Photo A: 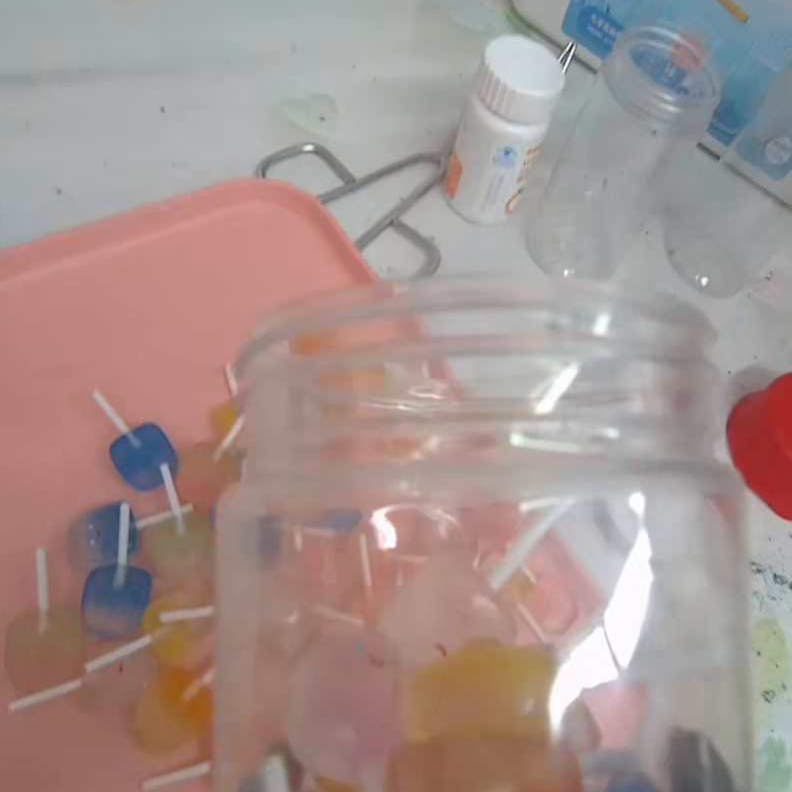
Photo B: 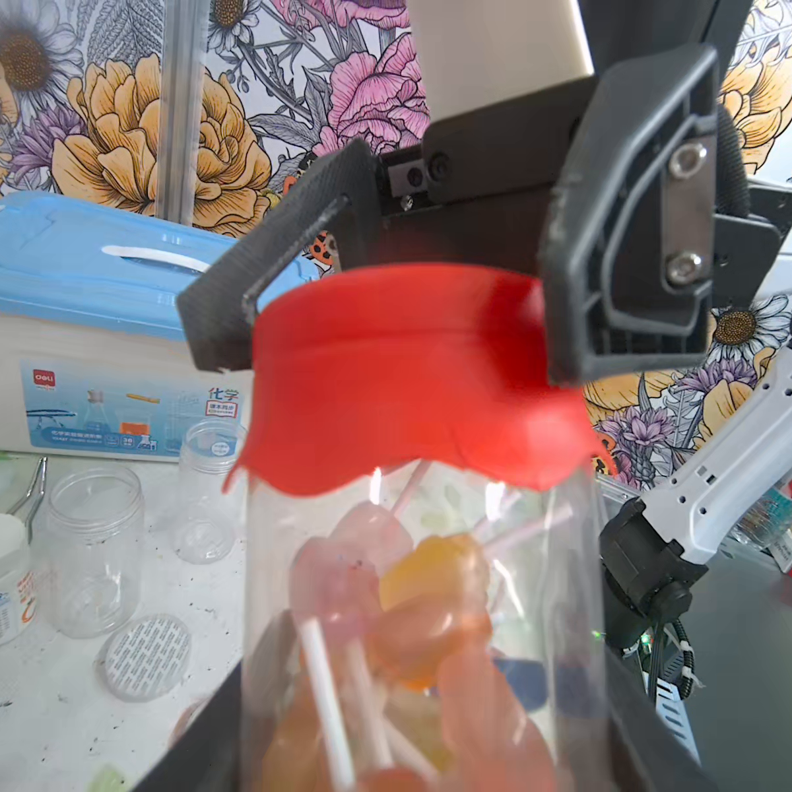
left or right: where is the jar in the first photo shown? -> right
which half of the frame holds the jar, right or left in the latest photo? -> left
